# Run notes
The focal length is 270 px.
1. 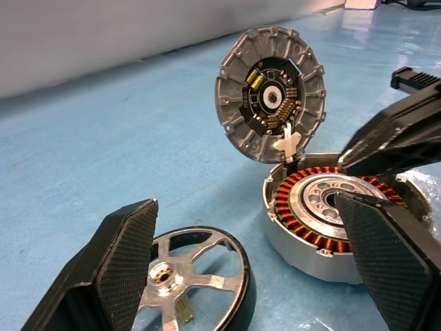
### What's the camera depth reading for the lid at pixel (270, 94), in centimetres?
Maybe 18.9 centimetres.

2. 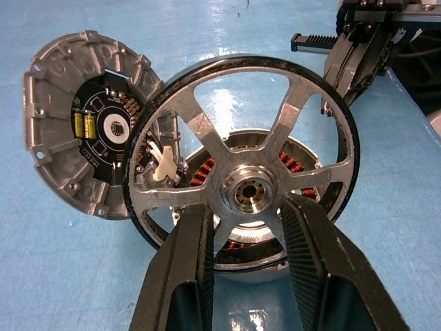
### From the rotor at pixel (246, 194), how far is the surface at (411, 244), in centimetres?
Around 13.5 centimetres.

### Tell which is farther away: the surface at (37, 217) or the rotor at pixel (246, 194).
The surface at (37, 217) is the more distant one.

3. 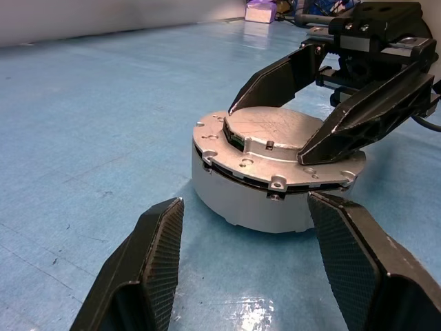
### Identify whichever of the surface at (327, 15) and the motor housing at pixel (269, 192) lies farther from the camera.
I think the surface at (327, 15).

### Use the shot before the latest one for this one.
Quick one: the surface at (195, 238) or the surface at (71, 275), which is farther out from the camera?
The surface at (71, 275), by depth.

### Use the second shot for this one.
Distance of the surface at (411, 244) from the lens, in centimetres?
About 16.6 centimetres from the camera.

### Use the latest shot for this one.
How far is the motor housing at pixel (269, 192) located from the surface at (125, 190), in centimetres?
Around 9.4 centimetres.

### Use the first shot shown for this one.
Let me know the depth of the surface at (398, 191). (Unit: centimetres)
17.2 centimetres.

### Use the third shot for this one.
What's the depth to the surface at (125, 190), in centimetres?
It's 16.8 centimetres away.

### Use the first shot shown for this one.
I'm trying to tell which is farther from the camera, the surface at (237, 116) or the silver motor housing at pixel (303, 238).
That would be the surface at (237, 116).

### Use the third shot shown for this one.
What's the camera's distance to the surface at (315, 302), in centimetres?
Around 11.6 centimetres.

